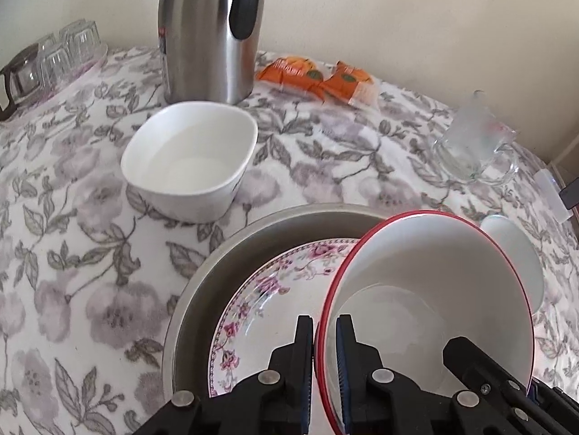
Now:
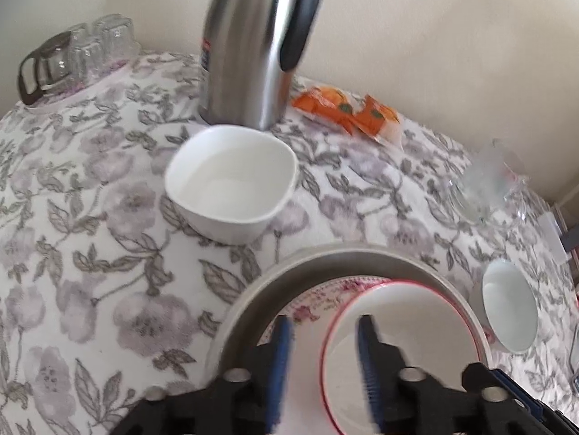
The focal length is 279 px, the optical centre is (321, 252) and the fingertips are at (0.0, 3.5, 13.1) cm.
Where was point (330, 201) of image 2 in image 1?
[303, 168]
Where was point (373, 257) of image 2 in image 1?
[345, 217]
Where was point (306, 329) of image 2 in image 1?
[275, 304]
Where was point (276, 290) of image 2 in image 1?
[237, 262]
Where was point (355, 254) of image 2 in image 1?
[324, 215]
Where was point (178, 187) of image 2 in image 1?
[137, 170]
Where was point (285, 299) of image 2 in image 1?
[248, 271]
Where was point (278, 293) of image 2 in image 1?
[239, 265]
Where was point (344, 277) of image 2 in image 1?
[312, 242]
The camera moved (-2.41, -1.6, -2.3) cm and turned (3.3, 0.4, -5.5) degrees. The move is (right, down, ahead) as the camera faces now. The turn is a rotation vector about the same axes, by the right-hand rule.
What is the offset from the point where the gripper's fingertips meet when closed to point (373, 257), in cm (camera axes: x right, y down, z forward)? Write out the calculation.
In image 1: (345, 217)
Lens distortion: small
Without the rotation = (345, 217) rotated by (-3.3, -0.4, 5.5) degrees = (345, 236)
Shift in x = 345 - 373 = -28 px
Pixels from centre = 345 - 321 = 24 px
Depth = (focal length * move right - pixels from centre * move ahead) / shift = (279 * (-2.41) - 24 * (-2.3)) / (-28) = (-672.39 - (-55.2)) / (-28) = -617.19 / (-28) = 22.0 cm
Right of the camera = (x - centre x) * depth / focal length = (373 - 321) * 22.0 / 279 = 4.1 cm
Down from the camera = (y - centre y) * depth / focal length = (257 - 252) * 22.0 / 279 = 0.4 cm
Offset = (right, down, depth) - fingertips = (4.1, 0.4, 22.0) - (0.0, 3.5, 13.1) = (4.1, -3.1, 8.9) cm
Would the fingertips close on that exact spot? no
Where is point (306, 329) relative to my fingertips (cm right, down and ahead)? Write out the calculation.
In image 1: (275, 304)
Lens distortion: small
Without the rotation = (275, 304) rotated by (-3.3, -0.4, 5.5) degrees = (267, 316)
Shift in x = 267 - 306 = -39 px
Pixels from centre = 267 - 321 = -54 px
Depth = (focal length * move right - pixels from centre * move ahead) / shift = (279 * (-2.41) - (-54) * (-2.3)) / (-39) = (-672.39 - 124.2) / (-39) = -796.59 / (-39) = 20.4 cm
Right of the camera ~ -1.1 cm
Down from the camera ~ 5.8 cm
Offset = (right, down, depth) - fingertips = (-1.1, 5.8, 20.4) - (0.0, 3.5, 13.1) = (-1.1, 2.3, 7.3) cm
Would the fingertips close on that exact spot? no
